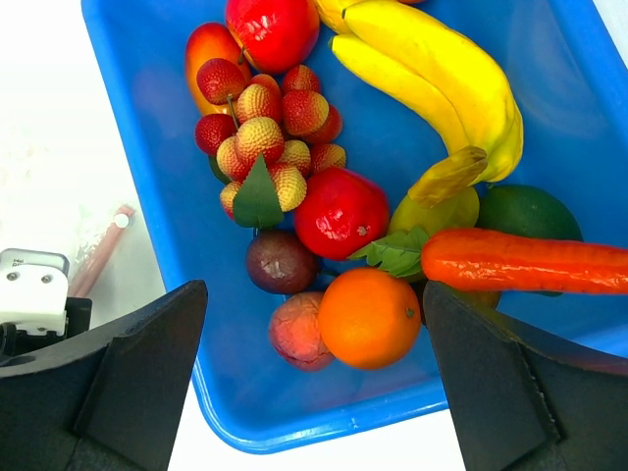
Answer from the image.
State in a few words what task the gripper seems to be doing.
Picking fruit from a blue bin
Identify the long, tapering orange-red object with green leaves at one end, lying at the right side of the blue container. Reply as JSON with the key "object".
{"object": "carrot"}
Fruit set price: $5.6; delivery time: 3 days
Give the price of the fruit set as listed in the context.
$5.6
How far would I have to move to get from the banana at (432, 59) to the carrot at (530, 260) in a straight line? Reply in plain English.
They're about 6.5 inches apart.
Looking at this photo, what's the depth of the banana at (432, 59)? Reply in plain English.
It's roughly 11.3 inches from the lens.
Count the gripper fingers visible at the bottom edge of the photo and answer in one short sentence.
There are two gripper fingers.
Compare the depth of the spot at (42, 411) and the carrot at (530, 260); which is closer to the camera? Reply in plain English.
The spot at (42, 411) is the nearer one.
